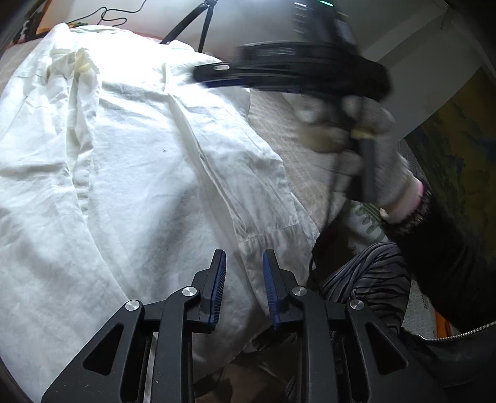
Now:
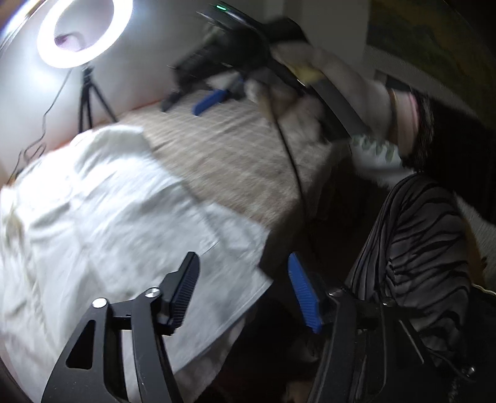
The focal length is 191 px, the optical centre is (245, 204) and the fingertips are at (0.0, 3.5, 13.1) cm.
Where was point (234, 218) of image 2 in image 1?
[304, 212]
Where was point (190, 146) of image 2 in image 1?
[270, 132]
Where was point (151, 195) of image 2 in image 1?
[265, 157]
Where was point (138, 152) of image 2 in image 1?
[236, 105]
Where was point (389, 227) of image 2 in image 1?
[363, 267]
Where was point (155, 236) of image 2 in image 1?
[267, 193]
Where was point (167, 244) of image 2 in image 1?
[272, 204]
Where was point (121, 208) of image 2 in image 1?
[238, 149]
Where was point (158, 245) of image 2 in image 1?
[269, 201]
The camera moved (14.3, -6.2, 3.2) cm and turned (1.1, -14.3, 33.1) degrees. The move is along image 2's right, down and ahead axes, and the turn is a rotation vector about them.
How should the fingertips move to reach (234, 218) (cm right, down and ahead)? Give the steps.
Same point in image 1: (304, 212)
Lens distortion: small
Without the rotation = (304, 212) rotated by (-1.1, 14.3, -33.1) degrees = (354, 165)
Disparity in x = 354 - 234 = 120 px
Pixels from centre = 354 - 245 = 109 px
Depth = (focal length * move right - pixels from centre * move ahead) / disparity = (191 * 14.3 - 109 * 3.2) / 120 = (2731.3 - 348.8) / 120 = 2382.5 / 120 = 19.9 cm
Right of the camera = (x - centre x) * depth / focal length = (234 - 245) * 19.9 / 191 = -1.1 cm
Down from the camera = (y - centre y) * depth / focal length = (218 - 204) * 19.9 / 191 = 1.5 cm
From the fingertips = (right, down, depth) - fingertips = (-1.1, 1.5, 19.9) - (0.0, 3.5, 13.1) = (-1.1, -2.0, 6.8) cm
If I closed now, would that point be between the fingertips? no
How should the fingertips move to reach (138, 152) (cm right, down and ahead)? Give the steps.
Same point in image 1: (236, 105)
Lens distortion: too large to triangulate
Estimated depth ~ 26.7 cm
Right of the camera ~ -17.3 cm
Down from the camera ~ -8.4 cm
From the fingertips = (right, down, depth) - fingertips = (-17.3, -8.4, 26.7) - (0.0, 3.5, 13.1) = (-17.3, -11.9, 13.6) cm
If I closed now, would that point be between the fingertips? no
